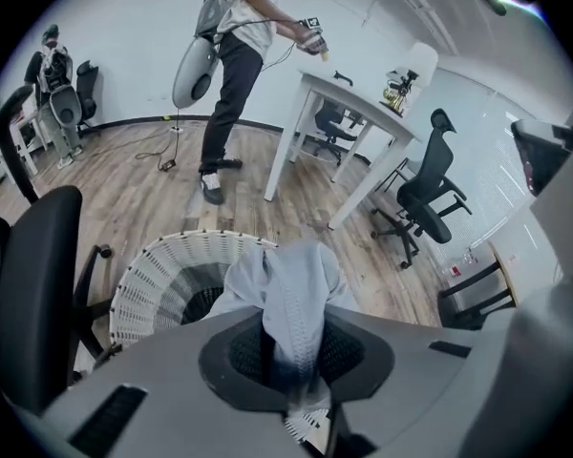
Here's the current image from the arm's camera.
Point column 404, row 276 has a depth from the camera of thirty-nine inches.
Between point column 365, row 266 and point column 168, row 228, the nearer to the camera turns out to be point column 168, row 228.
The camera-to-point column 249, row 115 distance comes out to seventy inches.
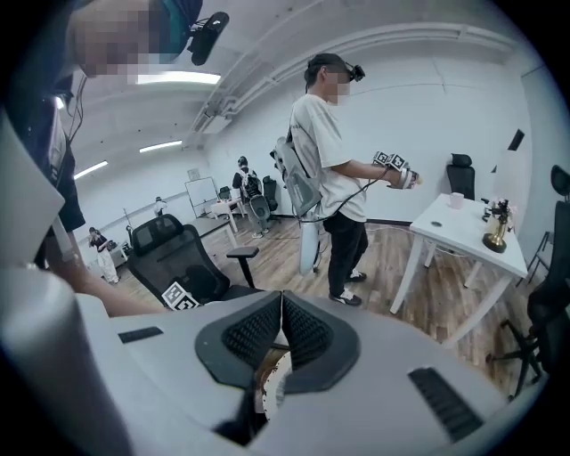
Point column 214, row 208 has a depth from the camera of one hundred thirty-three inches.
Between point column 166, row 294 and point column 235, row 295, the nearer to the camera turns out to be point column 166, row 294.
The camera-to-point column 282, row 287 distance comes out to fifty-four inches.
